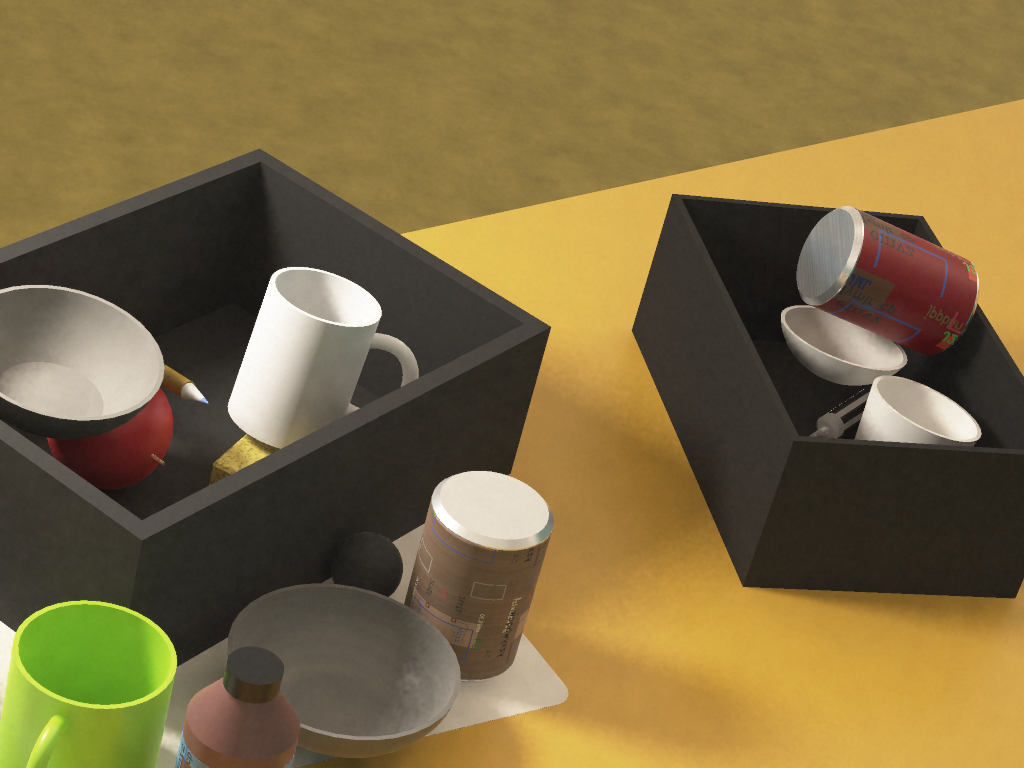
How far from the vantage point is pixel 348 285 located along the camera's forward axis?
1.679 metres

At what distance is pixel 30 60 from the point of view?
3457 millimetres

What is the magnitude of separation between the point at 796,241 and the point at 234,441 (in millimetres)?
469

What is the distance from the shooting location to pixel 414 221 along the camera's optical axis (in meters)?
3.335

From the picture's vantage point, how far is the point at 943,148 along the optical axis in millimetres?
2351

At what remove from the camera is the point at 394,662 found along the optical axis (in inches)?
61.87

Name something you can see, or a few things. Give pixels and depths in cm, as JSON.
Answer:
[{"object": "bottle", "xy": [241, 717], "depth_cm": 136.6}, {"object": "can", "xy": [480, 567], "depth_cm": 153.9}]

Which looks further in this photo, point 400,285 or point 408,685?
point 400,285

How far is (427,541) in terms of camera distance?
155.9cm

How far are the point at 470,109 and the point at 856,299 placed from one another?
1.857m

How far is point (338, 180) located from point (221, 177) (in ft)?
5.244

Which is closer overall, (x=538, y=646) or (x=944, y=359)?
(x=538, y=646)

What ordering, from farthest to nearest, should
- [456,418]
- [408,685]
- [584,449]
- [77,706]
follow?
1. [584,449]
2. [456,418]
3. [408,685]
4. [77,706]

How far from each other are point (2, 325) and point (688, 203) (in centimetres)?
54.0

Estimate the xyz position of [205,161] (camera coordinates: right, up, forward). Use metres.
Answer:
(-0.388, 0.282, 3.342)

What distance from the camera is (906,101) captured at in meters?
3.958

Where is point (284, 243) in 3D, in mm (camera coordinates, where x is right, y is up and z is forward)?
(-157, 97, 1825)

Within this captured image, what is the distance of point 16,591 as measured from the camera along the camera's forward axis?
60.04 inches
